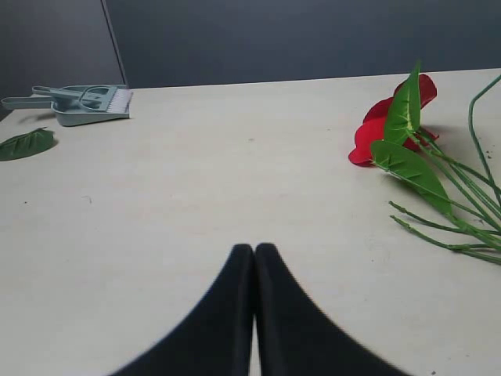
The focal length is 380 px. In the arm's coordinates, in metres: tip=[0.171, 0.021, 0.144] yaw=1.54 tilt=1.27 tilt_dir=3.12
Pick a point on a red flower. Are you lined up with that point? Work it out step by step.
Red flower: pixel (374, 136)
Spot straight below the gripper: below the image
Error right in the image ≈ 0.134 m
Error up in the image ≈ 0.289 m
Image right, in the arm's axes = (cos(yaw), sin(yaw)) = (cos(1.54), sin(1.54)) = (0.031, 1.000)
Image up, in the arm's axes = (-sin(yaw), cos(yaw)) = (-1.000, 0.031)
Move = error right * image right + error up * image up = 0.134 * (0.031, 1.000) + 0.289 * (-1.000, 0.031) = (-0.285, 0.143) m
New position = tip + move = (0.171, 0.021) + (-0.285, 0.143) = (-0.114, 0.164) m
Distance to move = sqrt((-0.285)^2 + 0.143^2) = 0.319 m
Lined up (within 0.02 m)? 0.319 >= 0.02, so no
